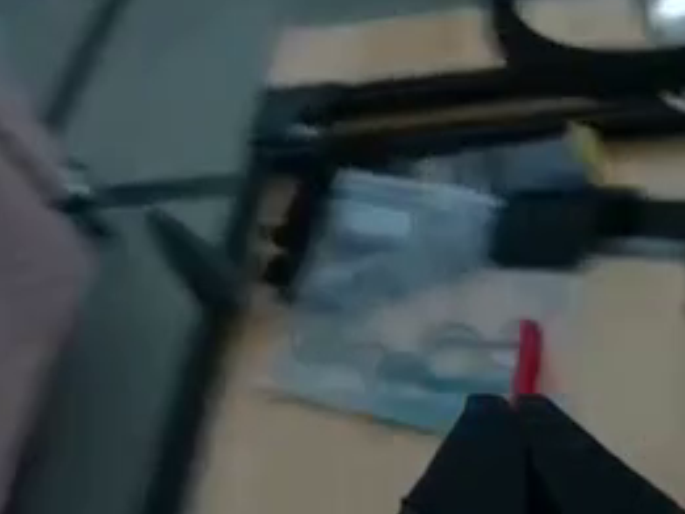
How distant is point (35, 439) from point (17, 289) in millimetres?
253

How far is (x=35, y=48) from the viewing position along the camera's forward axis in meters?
2.449

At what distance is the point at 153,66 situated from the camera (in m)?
2.220

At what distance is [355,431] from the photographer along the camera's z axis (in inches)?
18.27

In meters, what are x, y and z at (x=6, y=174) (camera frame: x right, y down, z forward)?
(-0.458, -0.113, 1.232)

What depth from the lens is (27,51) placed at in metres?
2.450

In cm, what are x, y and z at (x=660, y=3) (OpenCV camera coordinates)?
(24.0, -19.2, 62.3)

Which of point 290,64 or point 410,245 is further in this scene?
point 290,64

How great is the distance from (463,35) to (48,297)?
2.787 ft

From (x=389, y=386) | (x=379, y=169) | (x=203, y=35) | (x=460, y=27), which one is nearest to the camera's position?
(x=389, y=386)

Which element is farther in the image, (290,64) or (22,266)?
(22,266)

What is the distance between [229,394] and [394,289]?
115 mm

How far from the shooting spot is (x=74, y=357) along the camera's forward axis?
1.488 meters

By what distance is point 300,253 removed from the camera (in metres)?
0.545

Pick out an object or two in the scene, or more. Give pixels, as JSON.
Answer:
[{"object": "red rubber band", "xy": [531, 355]}]

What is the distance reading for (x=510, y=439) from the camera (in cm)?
8.9

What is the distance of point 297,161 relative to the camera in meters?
0.611

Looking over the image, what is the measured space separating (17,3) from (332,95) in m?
2.322
